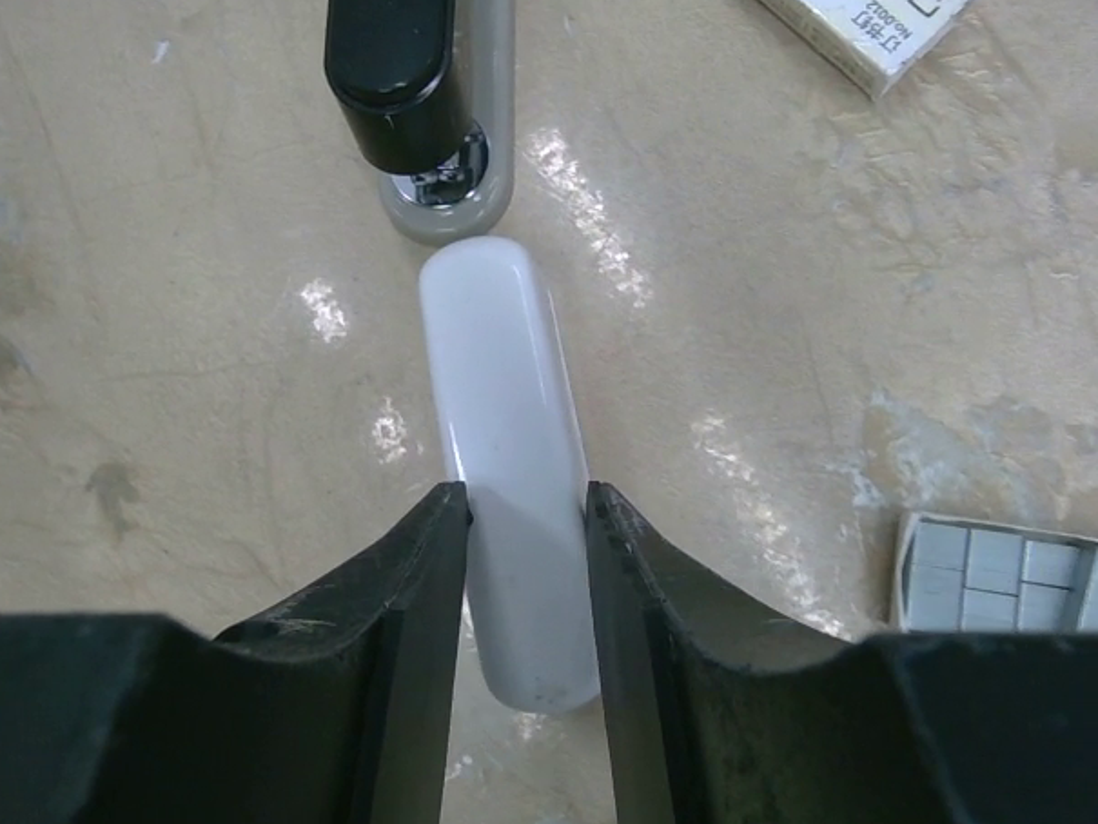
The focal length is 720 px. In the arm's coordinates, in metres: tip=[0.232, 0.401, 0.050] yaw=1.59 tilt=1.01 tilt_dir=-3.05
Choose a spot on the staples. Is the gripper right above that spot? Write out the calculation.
Staples: pixel (995, 574)
Going straight down, the gripper lands at: (524, 498)
Gap right in the image ~ 0.109 m
Gap up in the image ~ -0.018 m
Image right, in the arm's axes = (cos(yaw), sin(yaw)) = (cos(1.59), sin(1.59)) = (-0.019, 1.000)
Image up, in the arm's axes = (-sin(yaw), cos(yaw)) = (-1.000, -0.019)
Move = gap right * image right + gap up * image up = 0.109 * (-0.019, 1.000) + (-0.018) * (-1.000, -0.019) = (0.016, 0.109) m
New position = tip + move = (0.232, 0.401) + (0.016, 0.109) = (0.248, 0.510) m
Distance to move = sqrt(0.016**2 + 0.109**2) = 0.110 m
Lined up (within 0.02 m)? 0.110 >= 0.02, so no
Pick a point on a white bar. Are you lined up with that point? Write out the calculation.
White bar: pixel (498, 363)
Going straight down, the gripper lands at: (524, 498)
Gap right in the image ~ -0.005 m
Gap up in the image ~ 0.028 m
Image right, in the arm's axes = (cos(yaw), sin(yaw)) = (cos(1.59), sin(1.59)) = (-0.019, 1.000)
Image up, in the arm's axes = (-sin(yaw), cos(yaw)) = (-1.000, -0.019)
Move = gap right * image right + gap up * image up = -0.005 * (-0.019, 1.000) + 0.028 * (-1.000, -0.019) = (-0.028, -0.006) m
New position = tip + move = (0.232, 0.401) + (-0.028, -0.006) = (0.204, 0.395) m
Distance to move = sqrt((-0.028)**2 + (-0.006)**2) = 0.029 m
Lined up (within 0.02 m)? 0.029 >= 0.02, so no
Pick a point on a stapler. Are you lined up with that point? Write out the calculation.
Stapler: pixel (416, 57)
Going straight down, the gripper lands at: (524, 498)
Gap right in the image ~ -0.018 m
Gap up in the image ~ 0.086 m
Image right, in the arm's axes = (cos(yaw), sin(yaw)) = (cos(1.59), sin(1.59)) = (-0.019, 1.000)
Image up, in the arm's axes = (-sin(yaw), cos(yaw)) = (-1.000, -0.019)
Move = gap right * image right + gap up * image up = -0.018 * (-0.019, 1.000) + 0.086 * (-1.000, -0.019) = (-0.086, -0.020) m
New position = tip + move = (0.232, 0.401) + (-0.086, -0.020) = (0.146, 0.381) m
Distance to move = sqrt((-0.086)**2 + (-0.020)**2) = 0.088 m
Lined up (within 0.02 m)? 0.088 >= 0.02, so no
